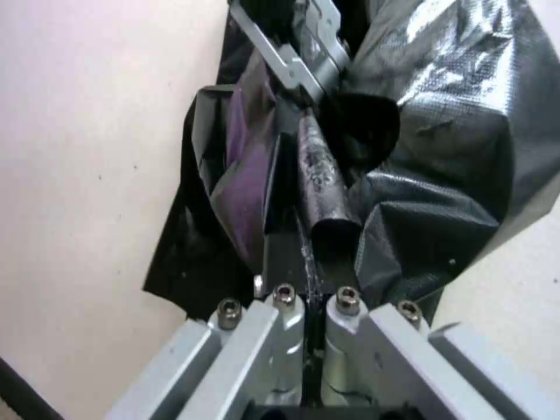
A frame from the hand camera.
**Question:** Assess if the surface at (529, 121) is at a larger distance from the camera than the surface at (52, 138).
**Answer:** no

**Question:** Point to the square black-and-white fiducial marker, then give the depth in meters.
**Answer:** not in the image

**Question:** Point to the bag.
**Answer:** (319, 175)

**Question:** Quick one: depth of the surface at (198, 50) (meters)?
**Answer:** 0.38

